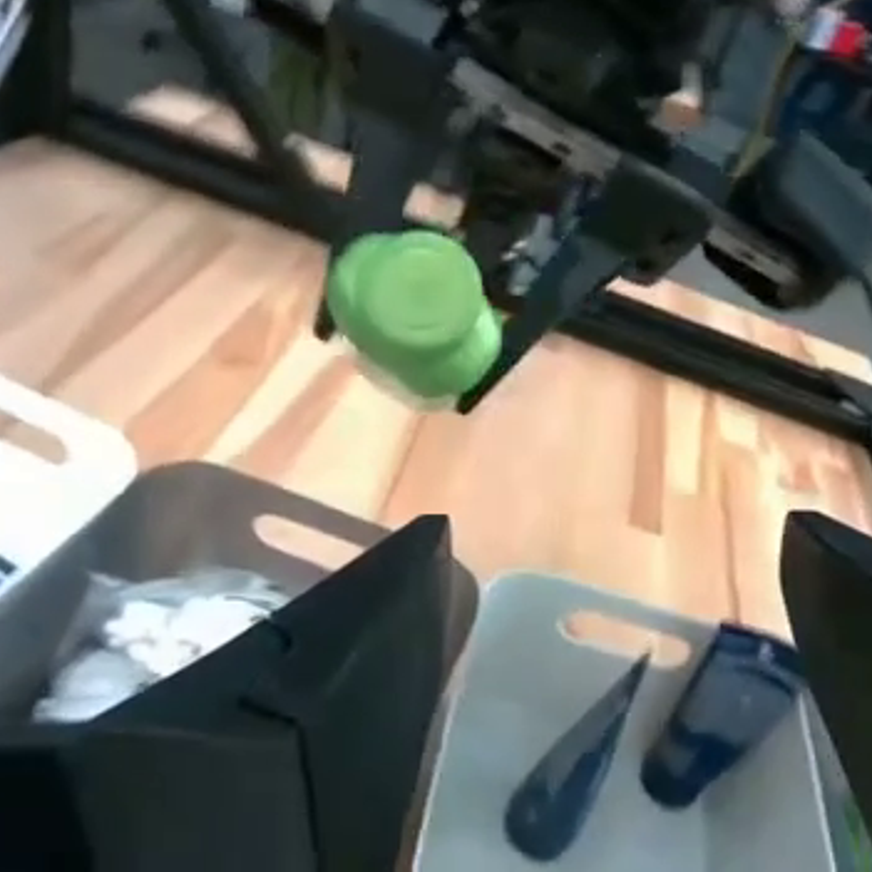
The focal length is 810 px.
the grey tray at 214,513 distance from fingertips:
258 mm
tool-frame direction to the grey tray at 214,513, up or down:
down
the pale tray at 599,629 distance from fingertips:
248 mm
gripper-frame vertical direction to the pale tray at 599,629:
down
